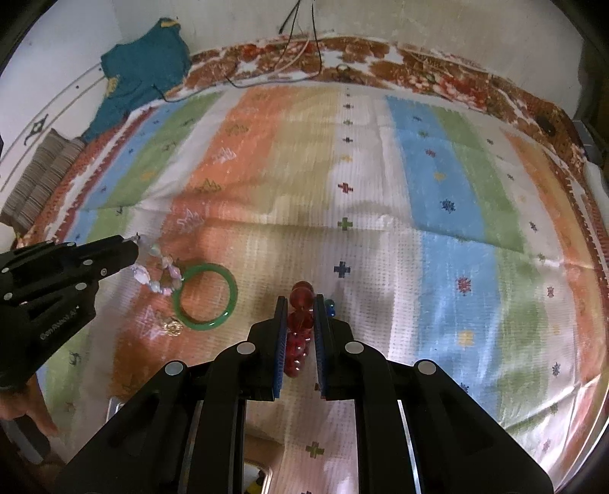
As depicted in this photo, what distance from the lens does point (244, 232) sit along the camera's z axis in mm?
254

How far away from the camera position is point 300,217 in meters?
0.26

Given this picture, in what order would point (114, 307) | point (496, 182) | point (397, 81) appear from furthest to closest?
point (397, 81) > point (496, 182) > point (114, 307)

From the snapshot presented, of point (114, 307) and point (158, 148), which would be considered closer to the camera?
point (114, 307)

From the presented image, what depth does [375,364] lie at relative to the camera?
0.219 feet

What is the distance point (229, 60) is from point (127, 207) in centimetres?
62.5

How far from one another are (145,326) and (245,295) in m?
0.12

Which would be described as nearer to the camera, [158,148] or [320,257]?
[320,257]

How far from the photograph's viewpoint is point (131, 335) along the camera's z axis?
0.19m

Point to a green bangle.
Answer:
(205, 296)

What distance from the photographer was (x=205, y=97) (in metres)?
0.46

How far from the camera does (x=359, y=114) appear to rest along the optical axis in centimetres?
36.9

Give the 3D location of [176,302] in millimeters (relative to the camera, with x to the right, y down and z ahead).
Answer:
(-134, 57, 217)

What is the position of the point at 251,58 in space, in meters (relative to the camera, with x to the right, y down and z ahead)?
(-0.168, -0.613, 0.555)

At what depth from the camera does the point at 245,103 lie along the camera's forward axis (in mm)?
409

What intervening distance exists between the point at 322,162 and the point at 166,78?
69.6 cm

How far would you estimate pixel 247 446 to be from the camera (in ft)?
0.47

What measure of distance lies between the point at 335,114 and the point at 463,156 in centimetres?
24.0

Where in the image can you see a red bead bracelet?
(300, 323)
